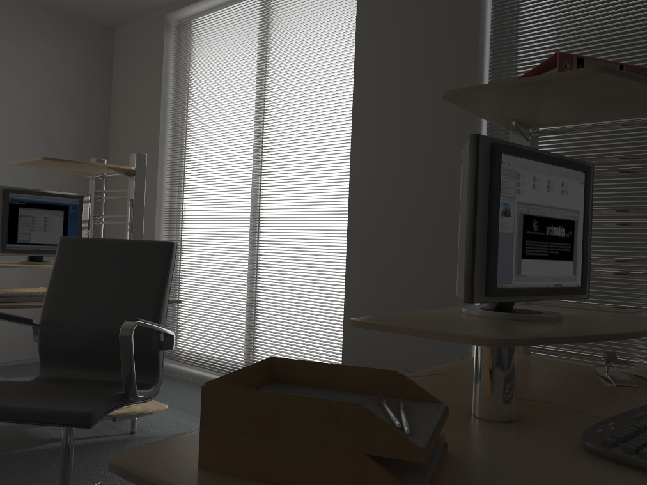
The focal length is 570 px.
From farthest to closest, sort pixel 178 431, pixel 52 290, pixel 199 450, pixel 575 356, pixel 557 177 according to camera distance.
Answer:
pixel 178 431 → pixel 52 290 → pixel 575 356 → pixel 557 177 → pixel 199 450

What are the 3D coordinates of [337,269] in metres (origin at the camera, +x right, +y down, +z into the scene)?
(0.09, 0.18, 3.66)

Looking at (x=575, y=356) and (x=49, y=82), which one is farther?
(x=49, y=82)

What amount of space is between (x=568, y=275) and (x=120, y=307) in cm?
160

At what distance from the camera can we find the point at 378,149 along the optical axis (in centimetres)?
326

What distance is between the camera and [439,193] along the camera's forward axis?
300 cm

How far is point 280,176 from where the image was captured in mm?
3844

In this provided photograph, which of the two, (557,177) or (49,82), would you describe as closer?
(557,177)

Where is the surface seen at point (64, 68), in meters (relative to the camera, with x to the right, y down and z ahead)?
(-2.22, -1.50, 4.87)

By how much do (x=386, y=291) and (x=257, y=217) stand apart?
4.03ft

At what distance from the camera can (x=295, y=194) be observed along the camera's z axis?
3.93 m

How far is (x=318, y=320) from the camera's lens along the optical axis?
3603 millimetres

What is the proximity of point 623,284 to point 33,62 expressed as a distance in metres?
4.61

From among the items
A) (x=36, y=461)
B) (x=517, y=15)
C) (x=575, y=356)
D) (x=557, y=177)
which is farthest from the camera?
(x=517, y=15)

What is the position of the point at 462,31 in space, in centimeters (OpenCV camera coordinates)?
(72, -110, 295)

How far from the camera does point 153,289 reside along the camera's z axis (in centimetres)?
220

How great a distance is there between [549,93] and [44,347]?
1980 mm

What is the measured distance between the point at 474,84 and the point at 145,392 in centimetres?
213

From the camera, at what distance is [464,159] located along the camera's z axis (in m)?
1.29

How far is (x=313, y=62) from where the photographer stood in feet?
12.2

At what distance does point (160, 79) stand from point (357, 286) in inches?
104

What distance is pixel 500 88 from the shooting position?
4.64 ft

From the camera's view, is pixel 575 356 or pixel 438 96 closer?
pixel 575 356
